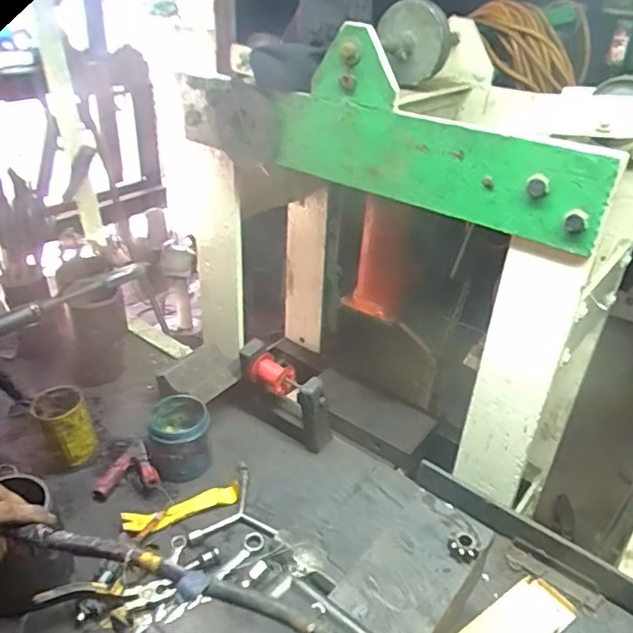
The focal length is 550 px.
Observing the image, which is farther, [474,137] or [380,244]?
[380,244]

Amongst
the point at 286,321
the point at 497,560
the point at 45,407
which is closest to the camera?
the point at 497,560

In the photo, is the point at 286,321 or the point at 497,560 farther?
the point at 286,321

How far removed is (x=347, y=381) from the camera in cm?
132.6

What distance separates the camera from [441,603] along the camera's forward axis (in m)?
0.560

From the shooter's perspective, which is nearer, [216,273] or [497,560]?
[497,560]

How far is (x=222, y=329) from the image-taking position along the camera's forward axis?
4.362 feet

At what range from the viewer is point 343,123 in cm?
82.2

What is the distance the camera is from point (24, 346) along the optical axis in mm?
1096

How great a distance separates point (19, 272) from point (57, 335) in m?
0.139

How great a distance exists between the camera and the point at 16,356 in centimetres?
112.1

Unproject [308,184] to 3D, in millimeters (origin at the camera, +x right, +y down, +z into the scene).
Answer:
(-18, -305, 1282)

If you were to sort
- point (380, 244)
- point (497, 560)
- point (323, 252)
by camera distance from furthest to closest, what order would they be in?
point (323, 252)
point (380, 244)
point (497, 560)

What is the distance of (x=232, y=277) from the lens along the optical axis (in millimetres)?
1196

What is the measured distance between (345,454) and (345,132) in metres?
0.518

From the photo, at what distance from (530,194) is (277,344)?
1.019 m

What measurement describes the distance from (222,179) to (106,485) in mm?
588

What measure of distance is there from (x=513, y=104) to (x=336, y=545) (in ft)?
2.647

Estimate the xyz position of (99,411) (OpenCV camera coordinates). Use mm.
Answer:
(-382, 168, 978)

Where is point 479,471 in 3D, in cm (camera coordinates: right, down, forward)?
(27.7, 26.3, 94.4)

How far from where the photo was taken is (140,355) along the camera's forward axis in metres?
1.107

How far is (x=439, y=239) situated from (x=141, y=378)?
650 mm

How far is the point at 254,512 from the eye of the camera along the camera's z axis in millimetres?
819
